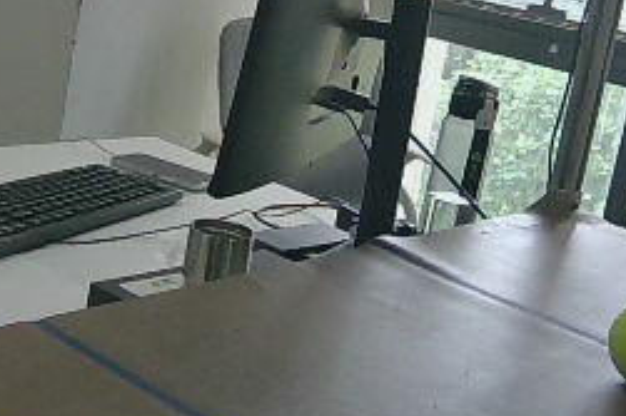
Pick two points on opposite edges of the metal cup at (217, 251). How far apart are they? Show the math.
Real span: about 5.6 cm
Edges: (185, 251), (250, 251)
Span in the image = 250 - 185 = 65 px
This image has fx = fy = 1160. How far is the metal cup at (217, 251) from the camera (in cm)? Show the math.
Depth = focal length * real span / span in the image = 1160 * 5.6 / 65 = 99.9 cm
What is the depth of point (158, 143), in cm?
181.6
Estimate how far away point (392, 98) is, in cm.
126.2
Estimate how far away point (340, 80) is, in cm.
129.9
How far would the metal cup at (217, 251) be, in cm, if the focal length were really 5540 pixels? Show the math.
Depth = focal length * real span / span in the image = 5540 * 5.6 / 65 = 477.3 cm
